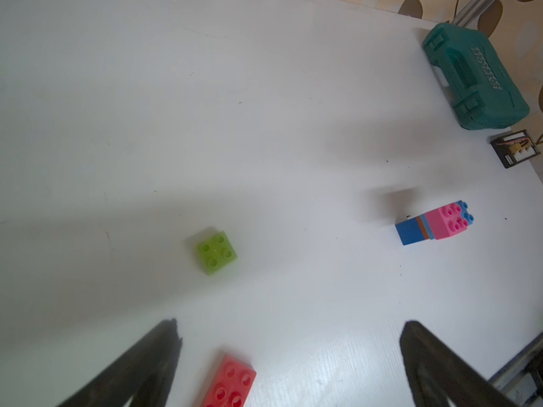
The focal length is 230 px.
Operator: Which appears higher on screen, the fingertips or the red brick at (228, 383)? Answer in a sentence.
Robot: The fingertips are higher in the camera image.
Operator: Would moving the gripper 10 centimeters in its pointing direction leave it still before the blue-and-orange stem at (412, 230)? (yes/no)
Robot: Yes
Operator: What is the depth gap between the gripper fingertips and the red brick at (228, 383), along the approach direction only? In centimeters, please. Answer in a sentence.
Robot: The approach-axis offset between the TCP and the red brick at (228, 383) is 5.0 centimeters.
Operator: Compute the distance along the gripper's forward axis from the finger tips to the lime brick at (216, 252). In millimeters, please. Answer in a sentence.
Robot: To be level with the lime brick at (216, 252), the gripper must still advance 121 millimeters.
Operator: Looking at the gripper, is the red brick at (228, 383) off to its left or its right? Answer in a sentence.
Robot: To grasp the red brick at (228, 383), the jaws have to slide left.
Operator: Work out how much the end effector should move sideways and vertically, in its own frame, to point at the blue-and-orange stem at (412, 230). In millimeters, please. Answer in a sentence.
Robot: Aligning the claw with the blue-and-orange stem at (412, 230) in the gripper frame takes 169 millimeters right and 86 millimeters down.
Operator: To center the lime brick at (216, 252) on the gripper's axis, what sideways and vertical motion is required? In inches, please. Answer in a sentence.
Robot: Aligning the claw with the lime brick at (216, 252) in the gripper's own frame takes 2.9 inches left and 2.3 inches down.
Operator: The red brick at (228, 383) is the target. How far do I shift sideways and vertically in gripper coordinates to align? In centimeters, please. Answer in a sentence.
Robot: The sideways and vertical offset from the gripper's axis to the red brick at (228, 383) is 5.5 centimeters left and 13.7 centimeters down.
